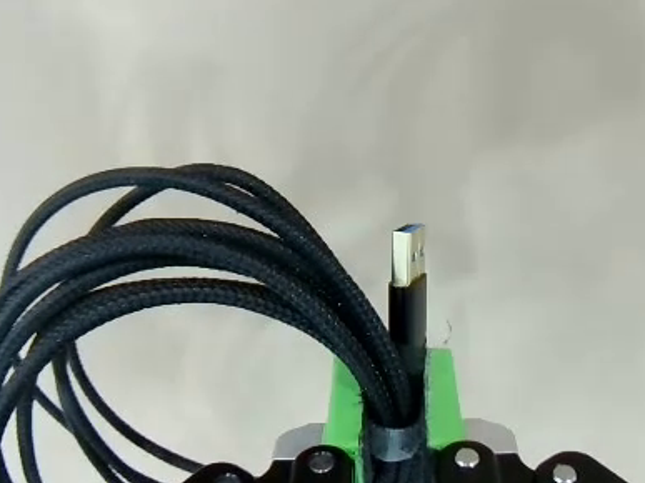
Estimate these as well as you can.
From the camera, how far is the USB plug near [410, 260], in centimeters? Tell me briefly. The range from the camera to the USB plug near [410, 260] is 13 cm.
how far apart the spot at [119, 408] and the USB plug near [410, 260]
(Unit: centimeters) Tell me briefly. The spot at [119, 408] and the USB plug near [410, 260] sit about 21 cm from each other.
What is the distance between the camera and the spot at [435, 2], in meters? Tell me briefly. In camera coordinates, the spot at [435, 2] has a depth of 0.20 m.
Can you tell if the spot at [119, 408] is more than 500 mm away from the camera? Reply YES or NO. NO
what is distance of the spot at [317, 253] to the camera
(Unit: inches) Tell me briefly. The depth of the spot at [317, 253] is 5 in.
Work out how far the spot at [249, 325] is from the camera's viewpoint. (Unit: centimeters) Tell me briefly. Relative to the camera, the spot at [249, 325] sits at a depth of 25 cm.
